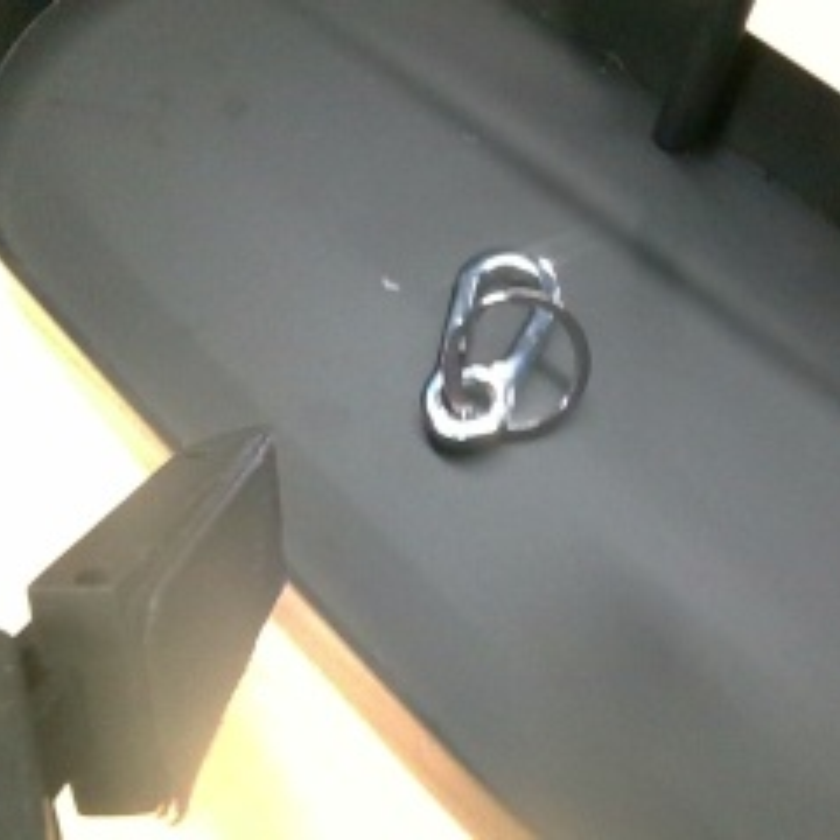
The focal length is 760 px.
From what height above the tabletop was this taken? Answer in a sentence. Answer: The lens's height over the tabletop is 5.8 inches.
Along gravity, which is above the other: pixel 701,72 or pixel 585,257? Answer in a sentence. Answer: The one that's higher is pixel 701,72.
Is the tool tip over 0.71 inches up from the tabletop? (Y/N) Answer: Y
